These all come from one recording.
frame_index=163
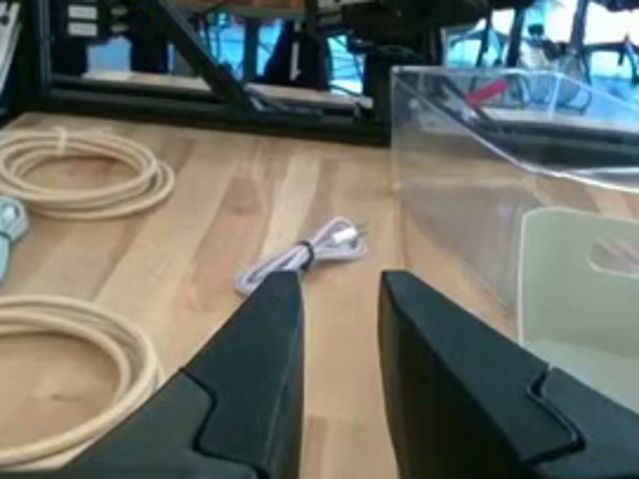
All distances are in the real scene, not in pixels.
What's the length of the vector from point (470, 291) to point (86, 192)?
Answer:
approx. 0.273 m
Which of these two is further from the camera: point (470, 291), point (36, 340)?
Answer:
point (470, 291)
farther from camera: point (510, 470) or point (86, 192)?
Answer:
point (86, 192)
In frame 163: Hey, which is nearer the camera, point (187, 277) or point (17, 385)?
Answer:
point (17, 385)
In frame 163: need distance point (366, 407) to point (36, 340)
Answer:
approx. 0.176 m
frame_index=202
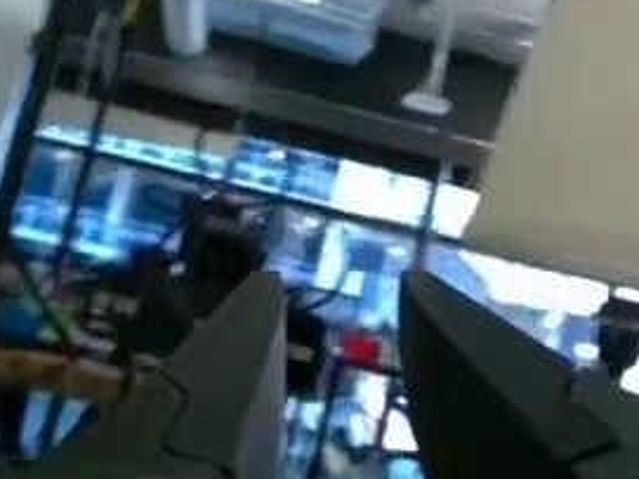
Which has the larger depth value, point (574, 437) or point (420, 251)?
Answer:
point (420, 251)
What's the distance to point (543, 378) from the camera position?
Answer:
approx. 0.078 m
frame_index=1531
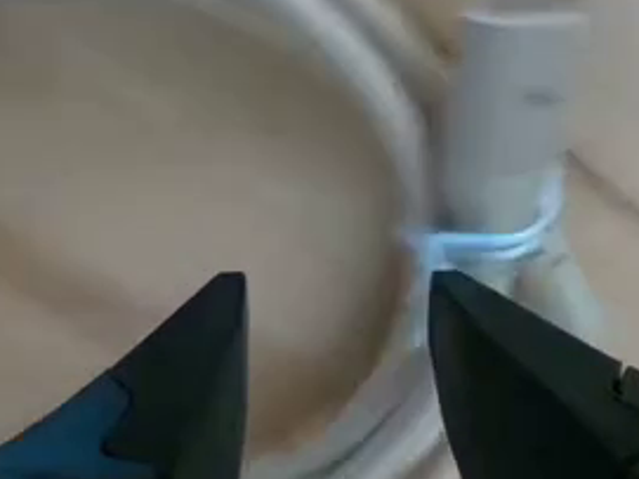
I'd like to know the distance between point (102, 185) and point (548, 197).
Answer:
approx. 0.077 m
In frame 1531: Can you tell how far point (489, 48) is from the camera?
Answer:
approx. 0.115 m
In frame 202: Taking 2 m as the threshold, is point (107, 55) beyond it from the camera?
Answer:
yep
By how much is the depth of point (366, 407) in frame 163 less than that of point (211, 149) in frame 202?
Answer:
4.620 m
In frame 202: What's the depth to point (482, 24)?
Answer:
approx. 4.663 m
